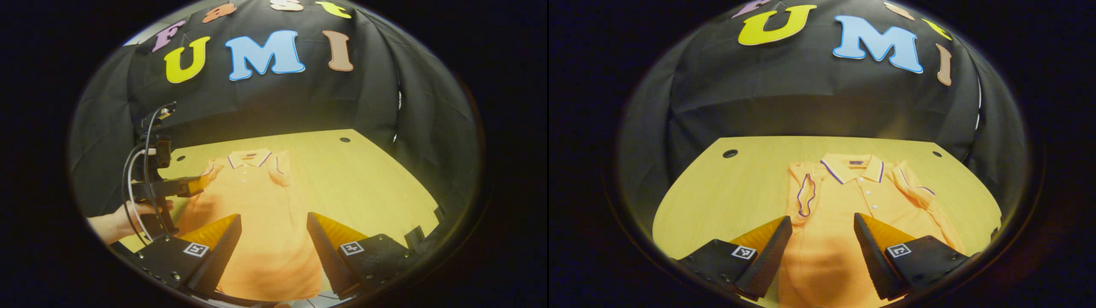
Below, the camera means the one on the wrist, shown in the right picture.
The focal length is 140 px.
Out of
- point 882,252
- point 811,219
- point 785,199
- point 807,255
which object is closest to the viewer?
point 882,252

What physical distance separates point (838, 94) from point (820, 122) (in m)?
0.139

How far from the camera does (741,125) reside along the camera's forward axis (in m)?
0.495

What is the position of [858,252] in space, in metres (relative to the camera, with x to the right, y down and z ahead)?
(0.055, 0.161, 0.156)

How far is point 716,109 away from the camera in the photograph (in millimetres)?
433

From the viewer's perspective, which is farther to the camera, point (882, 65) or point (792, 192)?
point (882, 65)

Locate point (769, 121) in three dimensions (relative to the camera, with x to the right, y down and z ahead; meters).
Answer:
(-0.211, -0.168, 0.498)

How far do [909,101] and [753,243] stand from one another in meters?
0.656

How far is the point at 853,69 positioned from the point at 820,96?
0.178m

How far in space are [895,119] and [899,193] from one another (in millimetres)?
404

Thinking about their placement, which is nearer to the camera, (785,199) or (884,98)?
(785,199)

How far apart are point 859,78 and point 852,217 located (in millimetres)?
502

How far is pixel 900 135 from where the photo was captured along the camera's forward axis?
56.5 centimetres

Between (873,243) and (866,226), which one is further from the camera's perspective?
(866,226)

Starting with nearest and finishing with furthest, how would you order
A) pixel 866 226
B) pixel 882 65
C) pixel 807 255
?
pixel 866 226 < pixel 807 255 < pixel 882 65

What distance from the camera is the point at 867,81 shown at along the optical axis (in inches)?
16.46

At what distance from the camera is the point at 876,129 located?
54.2 centimetres

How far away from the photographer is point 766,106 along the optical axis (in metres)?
0.458

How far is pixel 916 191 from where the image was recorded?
9.06 inches

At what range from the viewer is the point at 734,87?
392 mm

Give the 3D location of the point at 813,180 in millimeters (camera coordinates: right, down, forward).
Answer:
(-19, 54, 286)

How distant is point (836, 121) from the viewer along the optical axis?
51.6 cm

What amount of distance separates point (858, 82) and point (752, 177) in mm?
497
